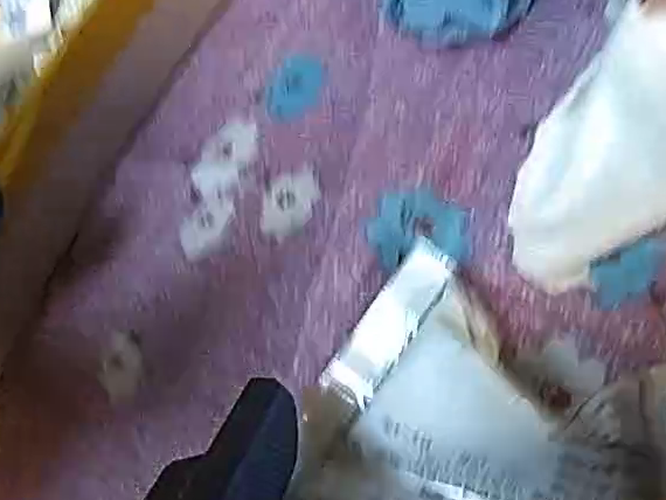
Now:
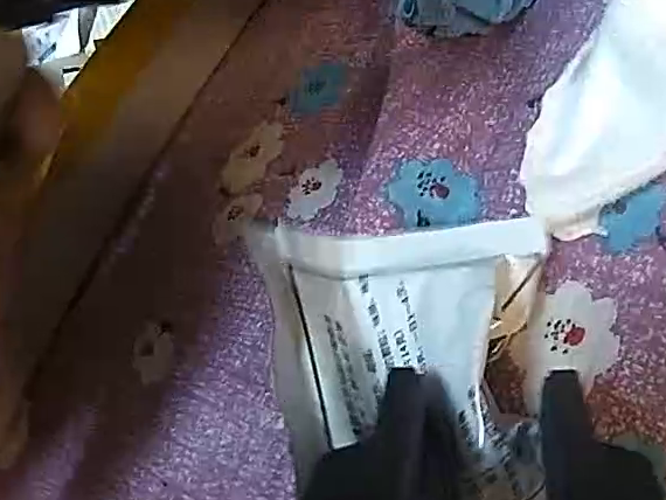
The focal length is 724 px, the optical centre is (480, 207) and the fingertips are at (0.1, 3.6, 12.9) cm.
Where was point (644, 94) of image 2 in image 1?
[647, 137]
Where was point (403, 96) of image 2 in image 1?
[387, 107]
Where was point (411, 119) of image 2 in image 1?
[395, 136]
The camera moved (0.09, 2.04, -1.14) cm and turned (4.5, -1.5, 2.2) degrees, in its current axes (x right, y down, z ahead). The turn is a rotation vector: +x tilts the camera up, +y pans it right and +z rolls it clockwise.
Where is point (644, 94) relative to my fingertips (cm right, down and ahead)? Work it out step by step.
Same point in image 1: (647, 137)
Lens distortion: small
Corrected for the turn = (647, 137) rotated by (-4.5, 1.5, -2.2) degrees = (664, 187)
Parallax in y = 187 − 94 = 93 px
Pixels from centre = 187 − 207 = -20 px
Depth = (focal length × move down − pixels from centre × move ahead) ÷ parallax = (724 × 2.04 − (-20) × (-1.14)) ÷ 93 = (1476.96 − 22.8) ÷ 93 = 1454.16 ÷ 93 = 15.6 cm
Right of the camera ≈ 3.7 cm
Down from the camera ≈ -2.5 cm
Offset = (right, down, depth) − fingertips = (3.7, -2.5, 15.6) − (0.1, 3.6, 12.9) = (3.6, -6.1, 2.7) cm
Is that point where the fingertips would close? no
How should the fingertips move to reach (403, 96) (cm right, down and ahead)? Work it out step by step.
Same point in image 1: (387, 107)
Lens distortion: small
Corrected for the turn = (387, 107) rotated by (-4.5, 1.5, -2.2) degrees = (404, 168)
Parallax in y = 168 − 96 = 72 px
Pixels from centre = 168 − 207 = -39 px
Depth = (focal length × move down − pixels from centre × move ahead) ÷ parallax = (724 × 2.04 − (-39) × (-1.14)) ÷ 72 = (1476.96 − 44.46) ÷ 72 = 1432.5 ÷ 72 = 19.9 cm
Right of the camera = (x − centre x) × depth ÷ focal length = (403 − 480) × 19.9 ÷ 724 = -2.1 cm
Down from the camera = (y − centre y) × depth ÷ focal length = (96 − 207) × 19.9 ÷ 724 = -3.1 cm
Offset = (right, down, depth) − fingertips = (-2.1, -3.1, 19.9) − (0.1, 3.6, 12.9) = (-2.2, -6.7, 7.0) cm
Is that point where the fingertips would close? no
